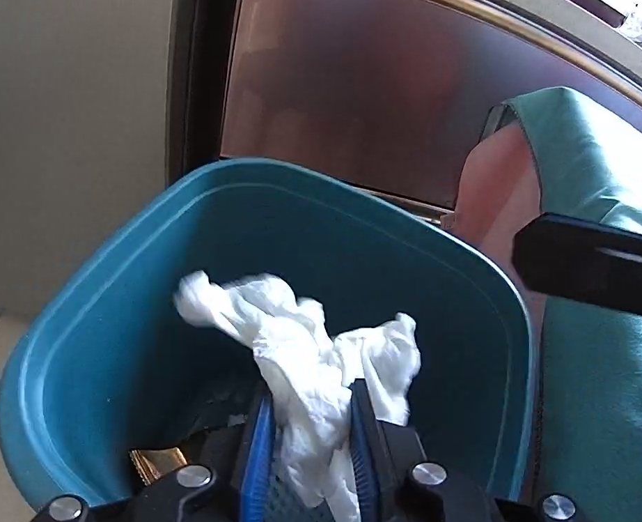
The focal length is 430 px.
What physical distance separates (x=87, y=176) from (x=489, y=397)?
0.530 m

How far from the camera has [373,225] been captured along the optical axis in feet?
0.746

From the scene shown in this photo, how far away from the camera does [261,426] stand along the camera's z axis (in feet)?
0.321

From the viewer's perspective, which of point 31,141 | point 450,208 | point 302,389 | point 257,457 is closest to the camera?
point 257,457

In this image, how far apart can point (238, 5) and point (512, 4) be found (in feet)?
1.058

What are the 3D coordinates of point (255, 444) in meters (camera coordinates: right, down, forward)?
(-0.015, 0.041, 0.090)

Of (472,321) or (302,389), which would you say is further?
(472,321)

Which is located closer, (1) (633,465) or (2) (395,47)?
(1) (633,465)

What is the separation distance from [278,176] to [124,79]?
0.995 feet

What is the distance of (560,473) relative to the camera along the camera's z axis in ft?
0.434

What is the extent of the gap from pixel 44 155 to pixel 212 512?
22.15 inches

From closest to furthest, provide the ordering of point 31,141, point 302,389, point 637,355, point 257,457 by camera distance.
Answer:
1. point 257,457
2. point 302,389
3. point 637,355
4. point 31,141

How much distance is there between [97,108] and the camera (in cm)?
42.8

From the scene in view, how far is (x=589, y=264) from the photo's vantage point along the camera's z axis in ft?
0.288

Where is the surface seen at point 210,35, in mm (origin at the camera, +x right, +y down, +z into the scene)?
(-137, -286, 476)

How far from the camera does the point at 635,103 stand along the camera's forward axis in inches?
18.41

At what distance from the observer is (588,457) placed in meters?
0.123

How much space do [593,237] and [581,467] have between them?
94mm

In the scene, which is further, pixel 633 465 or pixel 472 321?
pixel 472 321

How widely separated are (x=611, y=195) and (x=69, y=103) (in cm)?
53.0

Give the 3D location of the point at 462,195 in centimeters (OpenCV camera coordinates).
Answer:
(16.4, -7.7, 47.5)

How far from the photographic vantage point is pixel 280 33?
460 millimetres

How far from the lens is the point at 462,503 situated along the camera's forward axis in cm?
6.7
